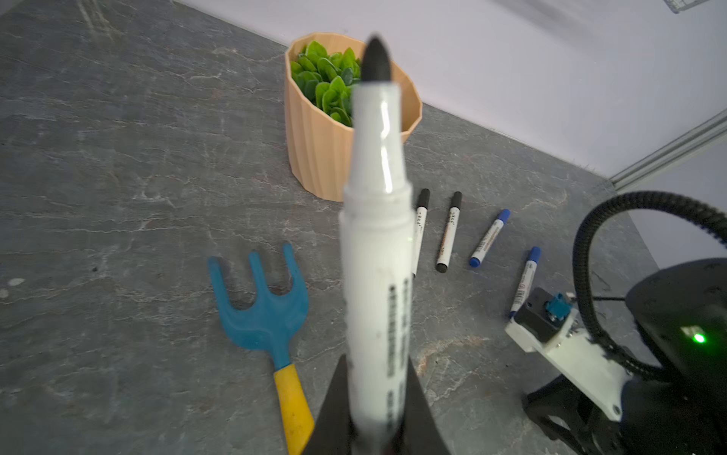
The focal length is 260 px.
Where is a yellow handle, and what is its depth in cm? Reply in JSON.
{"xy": [294, 405], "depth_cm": 19.5}
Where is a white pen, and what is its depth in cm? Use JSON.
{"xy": [375, 289], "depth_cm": 4.7}
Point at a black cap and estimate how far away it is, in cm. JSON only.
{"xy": [369, 63], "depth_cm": 4.5}
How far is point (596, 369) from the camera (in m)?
0.212
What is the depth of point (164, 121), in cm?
28.8
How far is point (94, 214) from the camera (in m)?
0.224
